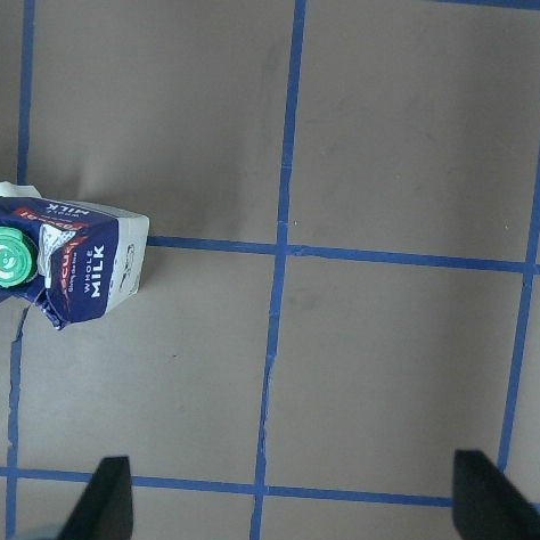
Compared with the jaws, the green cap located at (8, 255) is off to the left.
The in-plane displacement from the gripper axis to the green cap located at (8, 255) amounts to 151 millimeters left and 55 millimeters up.
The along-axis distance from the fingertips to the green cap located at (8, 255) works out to 149 millimeters.
